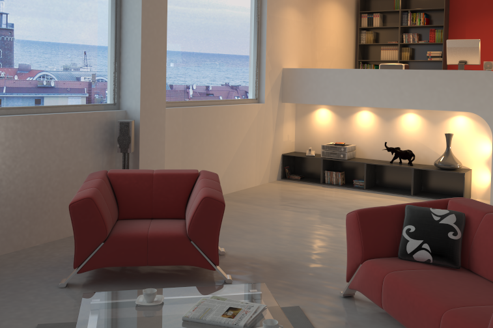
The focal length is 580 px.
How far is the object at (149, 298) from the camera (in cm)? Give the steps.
Opposite edges: (135, 299), (163, 299)
True size ≈ 15.7 cm
Size in pixels = 163 - 135 = 28 px
Depth = focal length · true size / size in pixels = 580 · 15.7 / 28 = 325.2 cm
